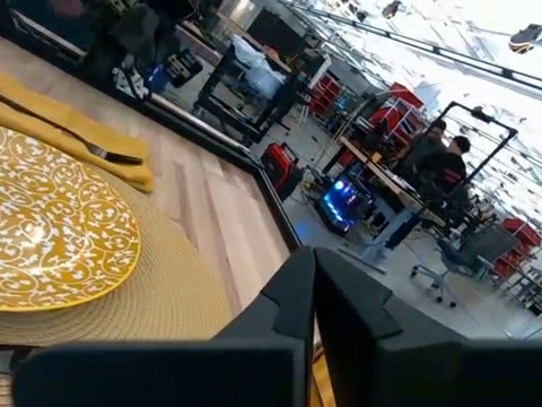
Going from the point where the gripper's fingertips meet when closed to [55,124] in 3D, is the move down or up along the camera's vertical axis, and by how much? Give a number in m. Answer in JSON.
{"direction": "up", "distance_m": 0.107}

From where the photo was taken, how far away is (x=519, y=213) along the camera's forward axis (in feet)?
11.015

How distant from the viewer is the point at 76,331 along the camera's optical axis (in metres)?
0.234

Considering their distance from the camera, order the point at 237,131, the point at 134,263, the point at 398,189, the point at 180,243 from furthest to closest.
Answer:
the point at 237,131
the point at 398,189
the point at 180,243
the point at 134,263

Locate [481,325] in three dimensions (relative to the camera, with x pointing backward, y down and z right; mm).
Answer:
(-2812, 939, 1631)

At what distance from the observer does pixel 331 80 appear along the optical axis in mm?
3551

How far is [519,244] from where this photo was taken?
3.062 m

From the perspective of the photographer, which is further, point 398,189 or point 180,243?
point 398,189

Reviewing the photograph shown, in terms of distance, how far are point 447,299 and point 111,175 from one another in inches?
119.33

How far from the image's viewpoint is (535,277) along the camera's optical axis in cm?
305.9

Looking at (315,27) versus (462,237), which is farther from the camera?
(315,27)

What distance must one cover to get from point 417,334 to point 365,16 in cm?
441.2

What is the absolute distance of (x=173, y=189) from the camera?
476mm

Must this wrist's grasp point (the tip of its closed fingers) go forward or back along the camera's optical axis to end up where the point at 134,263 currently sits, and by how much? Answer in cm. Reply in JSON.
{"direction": "forward", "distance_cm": 18.2}

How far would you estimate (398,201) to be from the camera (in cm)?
227.4

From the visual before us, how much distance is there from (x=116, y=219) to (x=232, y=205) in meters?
0.236

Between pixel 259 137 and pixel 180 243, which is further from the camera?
pixel 259 137

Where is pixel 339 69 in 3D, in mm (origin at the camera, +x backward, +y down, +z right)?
(-3722, -1353, 691)

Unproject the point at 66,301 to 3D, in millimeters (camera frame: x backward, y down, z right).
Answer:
(-228, 60, -127)

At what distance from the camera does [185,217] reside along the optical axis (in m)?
0.435

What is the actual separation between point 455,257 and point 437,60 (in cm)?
198.1

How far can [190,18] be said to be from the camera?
50.0 cm

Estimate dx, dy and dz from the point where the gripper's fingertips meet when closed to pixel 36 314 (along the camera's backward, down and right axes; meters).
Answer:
(-0.118, 0.049, -0.156)

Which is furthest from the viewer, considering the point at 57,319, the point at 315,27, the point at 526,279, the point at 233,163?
the point at 315,27

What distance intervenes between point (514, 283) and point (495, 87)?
1.828 m

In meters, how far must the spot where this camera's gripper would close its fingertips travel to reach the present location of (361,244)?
2.571

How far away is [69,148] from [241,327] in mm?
397
